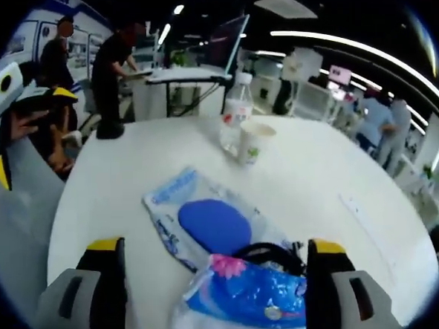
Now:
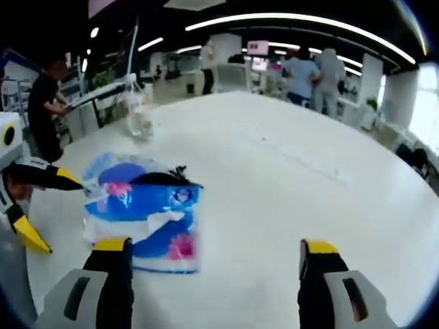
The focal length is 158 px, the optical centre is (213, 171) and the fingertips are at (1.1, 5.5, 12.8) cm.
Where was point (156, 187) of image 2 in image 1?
[277, 275]
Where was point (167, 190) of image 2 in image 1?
[289, 284]
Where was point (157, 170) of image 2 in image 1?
[268, 236]
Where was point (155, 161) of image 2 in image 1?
[262, 215]
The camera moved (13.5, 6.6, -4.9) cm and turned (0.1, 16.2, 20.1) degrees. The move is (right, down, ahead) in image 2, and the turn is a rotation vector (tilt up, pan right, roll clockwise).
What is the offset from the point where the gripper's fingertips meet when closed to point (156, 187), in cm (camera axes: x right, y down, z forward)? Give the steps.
Match in image 1: (277, 275)
Lens distortion: too large to triangulate
Estimated depth: about 19.4 cm
Right of the camera: about -7.4 cm
Down from the camera: about 2.0 cm
Offset = (right, down, depth) - fingertips = (-7.4, 2.0, 19.4) - (1.1, 5.5, 12.8) = (-8.5, -3.5, 6.6) cm
Would closing now pinch that exact spot? no
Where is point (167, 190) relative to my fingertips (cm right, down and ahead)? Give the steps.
Match in image 1: (289, 284)
Lens distortion: too large to triangulate
Estimated depth: about 19.0 cm
Right of the camera: about -5.8 cm
Down from the camera: about 2.3 cm
Offset = (right, down, depth) - fingertips = (-5.8, 2.3, 19.0) - (1.1, 5.5, 12.8) = (-6.9, -3.2, 6.2) cm
Would closing now pinch that exact spot? no
